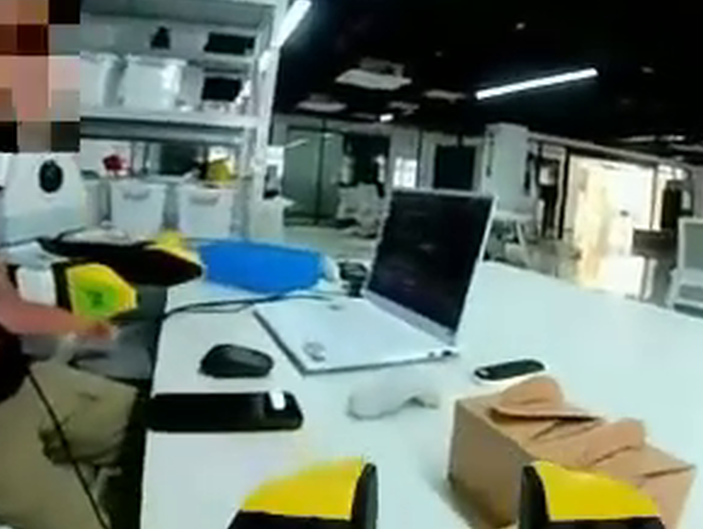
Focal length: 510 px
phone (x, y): (226, 411)
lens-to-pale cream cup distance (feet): pale cream cup not visible
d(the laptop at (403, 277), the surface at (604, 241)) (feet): 15.8
